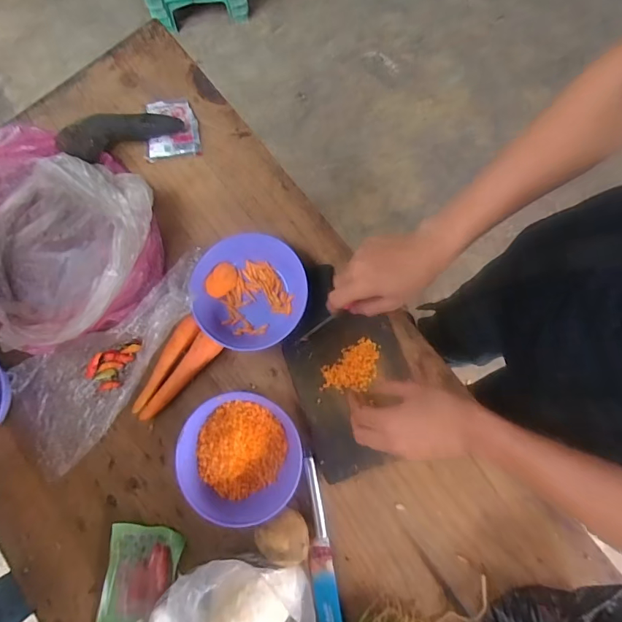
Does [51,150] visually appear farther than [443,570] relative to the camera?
Yes

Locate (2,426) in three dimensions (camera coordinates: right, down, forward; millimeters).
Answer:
(-443, 165, 621)

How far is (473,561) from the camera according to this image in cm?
53.0

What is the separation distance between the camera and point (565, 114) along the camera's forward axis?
38.8 centimetres

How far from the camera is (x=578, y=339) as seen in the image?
38.7 centimetres

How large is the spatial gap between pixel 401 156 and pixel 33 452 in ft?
4.769

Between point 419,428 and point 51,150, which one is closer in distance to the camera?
point 419,428

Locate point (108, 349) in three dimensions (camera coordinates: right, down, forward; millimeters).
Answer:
(-284, 53, 605)

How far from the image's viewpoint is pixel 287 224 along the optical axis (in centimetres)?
60.7

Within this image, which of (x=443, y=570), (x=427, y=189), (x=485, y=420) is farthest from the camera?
(x=427, y=189)

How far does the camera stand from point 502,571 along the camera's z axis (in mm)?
525

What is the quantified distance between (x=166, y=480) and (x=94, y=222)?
14.53 inches

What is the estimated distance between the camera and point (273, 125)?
5.445 feet

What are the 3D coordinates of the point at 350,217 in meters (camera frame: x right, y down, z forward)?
(0.136, -0.331, 1.518)

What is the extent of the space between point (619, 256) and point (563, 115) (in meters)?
0.138

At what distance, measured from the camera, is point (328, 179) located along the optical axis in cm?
155.1

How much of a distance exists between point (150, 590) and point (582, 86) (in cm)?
70.4

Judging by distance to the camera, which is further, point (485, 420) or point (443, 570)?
point (443, 570)

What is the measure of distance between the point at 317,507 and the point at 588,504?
293mm

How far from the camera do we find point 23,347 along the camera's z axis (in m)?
0.556

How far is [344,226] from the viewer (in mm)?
1510

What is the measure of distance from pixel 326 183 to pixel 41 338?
118.7cm

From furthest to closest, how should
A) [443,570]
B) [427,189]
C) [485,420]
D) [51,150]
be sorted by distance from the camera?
[427,189] → [51,150] → [443,570] → [485,420]
